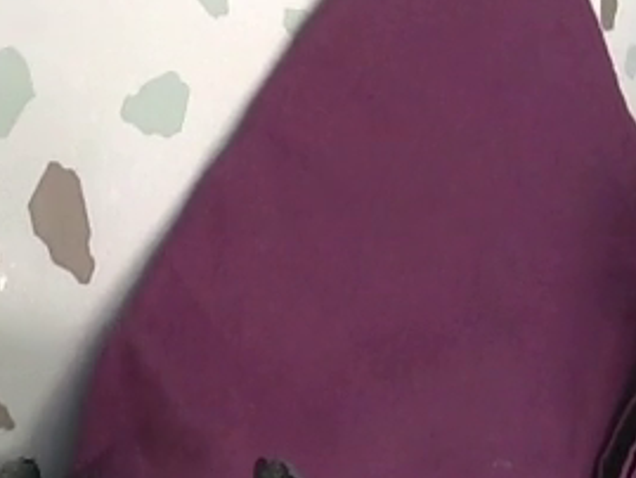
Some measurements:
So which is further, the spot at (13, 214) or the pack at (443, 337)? pack at (443, 337)
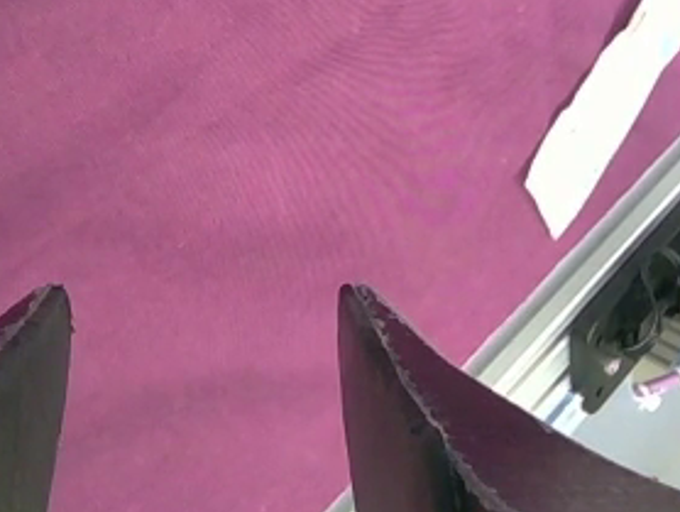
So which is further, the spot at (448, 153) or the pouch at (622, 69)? pouch at (622, 69)
